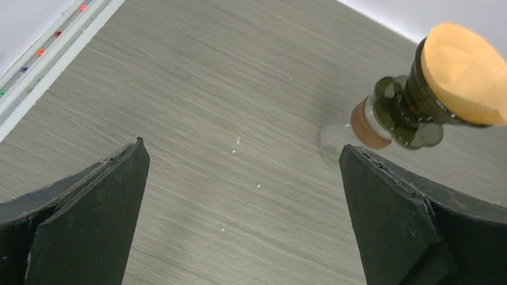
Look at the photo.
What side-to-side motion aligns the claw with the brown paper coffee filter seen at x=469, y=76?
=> From here, 21.2 cm right.
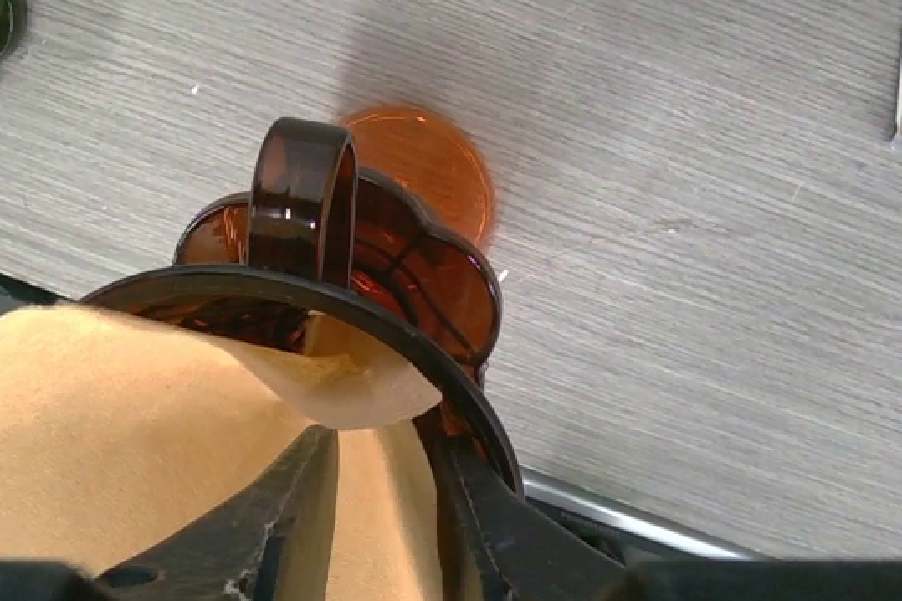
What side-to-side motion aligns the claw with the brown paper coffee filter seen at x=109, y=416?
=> From here, 4.4 cm left.
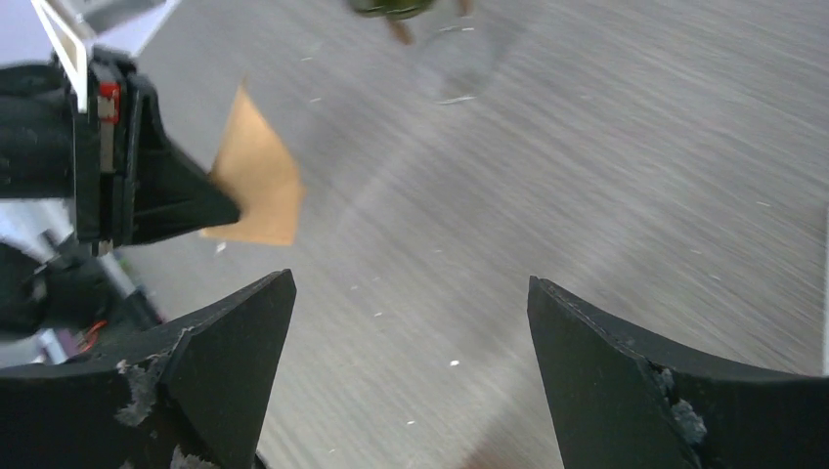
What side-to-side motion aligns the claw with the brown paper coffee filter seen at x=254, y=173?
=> From here, 11.2 cm left.
